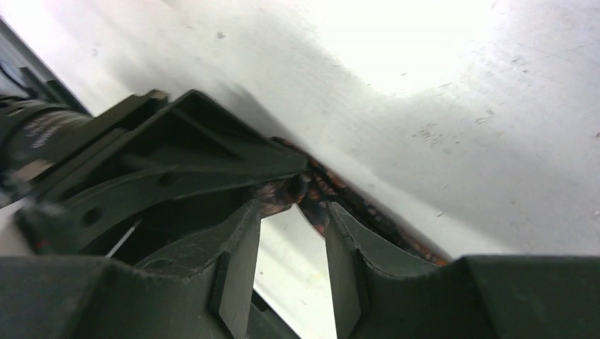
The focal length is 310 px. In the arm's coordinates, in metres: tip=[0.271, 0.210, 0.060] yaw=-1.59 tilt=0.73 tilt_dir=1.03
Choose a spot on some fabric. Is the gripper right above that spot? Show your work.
Fabric: at (315, 187)
Going straight down, the gripper lands at: (340, 168)
Offset right in the picture: about -0.014 m
Offset up in the picture: about -0.016 m
Picture right, in the arm's axes = (cos(yaw), sin(yaw)) = (cos(-1.59), sin(-1.59)) = (-0.019, -1.000)
Picture up, in the arm's axes = (-sin(yaw), cos(yaw)) = (1.000, -0.019)
Move = offset right * picture right + offset up * picture up = -0.014 * (-0.019, -1.000) + (-0.016) * (1.000, -0.019) = (-0.016, 0.014) m
Goal = tip + move = (0.271, 0.210) + (-0.016, 0.014) = (0.255, 0.224) m
Distance to move = sqrt((-0.016)^2 + 0.014^2) = 0.021 m
Lined up (within 0.02 m)? 0.021 >= 0.02, so no
